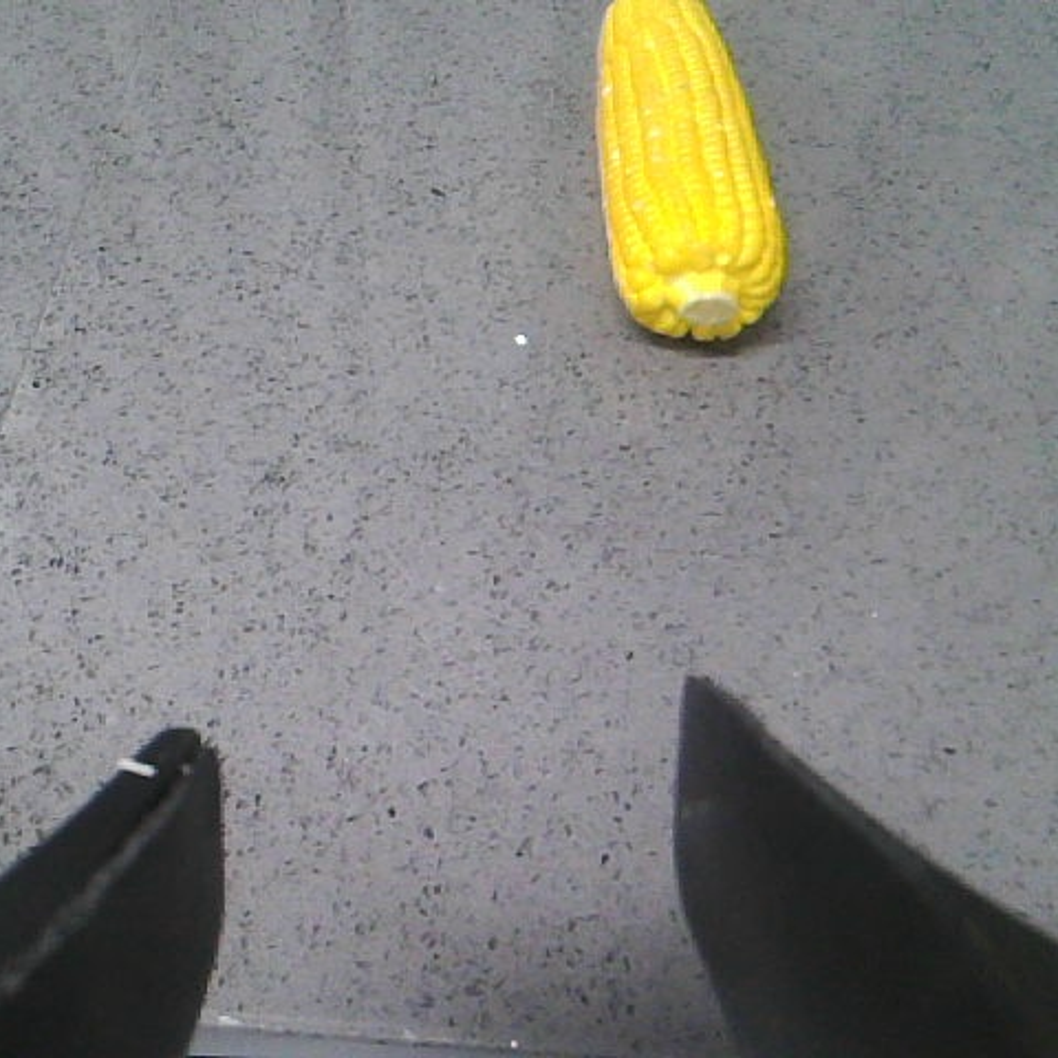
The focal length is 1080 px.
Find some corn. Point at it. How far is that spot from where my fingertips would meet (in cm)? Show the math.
Where the fingertips would meet: at (461, 801), depth ~ 11.7 cm
Corn: at (688, 192), depth ~ 32.4 cm
Forward = object depth - fingertip depth = 32.4 - 11.7 = 20.7 cm
Right of the fingertips ~ 7.3 cm
Down from the fingertips ~ -12.4 cm
Distance = sqrt(forward**2 + right**2 + down**2) = sqrt(20.7**2 + 7.3**2 + (-12.4)**2) = 25.2 cm
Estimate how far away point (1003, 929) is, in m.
0.074
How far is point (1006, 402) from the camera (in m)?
0.337
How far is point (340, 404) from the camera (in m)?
0.334
